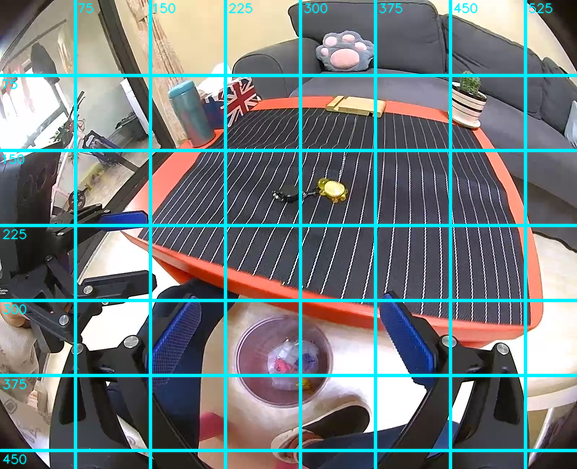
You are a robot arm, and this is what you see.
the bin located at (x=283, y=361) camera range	550 mm
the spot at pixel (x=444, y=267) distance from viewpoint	192 mm
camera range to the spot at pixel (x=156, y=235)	310 mm
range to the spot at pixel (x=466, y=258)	189 mm
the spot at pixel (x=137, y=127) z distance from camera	1968 mm
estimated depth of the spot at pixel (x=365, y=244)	231 mm
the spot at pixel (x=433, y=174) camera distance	272 mm
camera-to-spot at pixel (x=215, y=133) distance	494 mm
